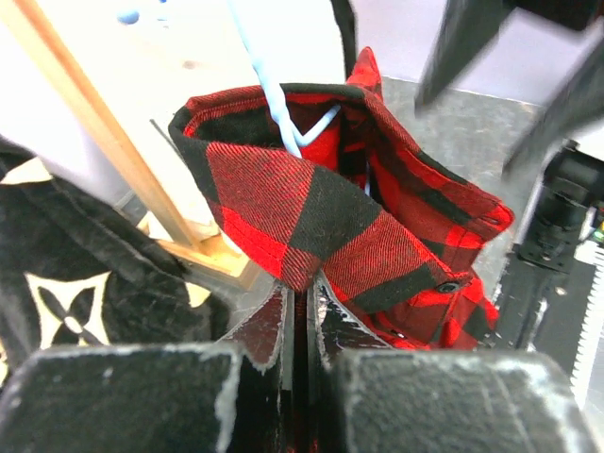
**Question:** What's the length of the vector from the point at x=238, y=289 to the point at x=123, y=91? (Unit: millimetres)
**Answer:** Close to 336mm.

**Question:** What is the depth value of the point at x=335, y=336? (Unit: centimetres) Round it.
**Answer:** The camera is 8cm from the point at x=335, y=336.

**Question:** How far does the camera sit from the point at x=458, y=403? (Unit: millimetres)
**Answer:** It's about 31mm away.

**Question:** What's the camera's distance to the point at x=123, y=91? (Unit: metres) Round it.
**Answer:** Its depth is about 0.41m.

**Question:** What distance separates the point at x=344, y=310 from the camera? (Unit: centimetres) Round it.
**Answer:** I'd say 10cm.

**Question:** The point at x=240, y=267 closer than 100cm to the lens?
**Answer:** Yes.

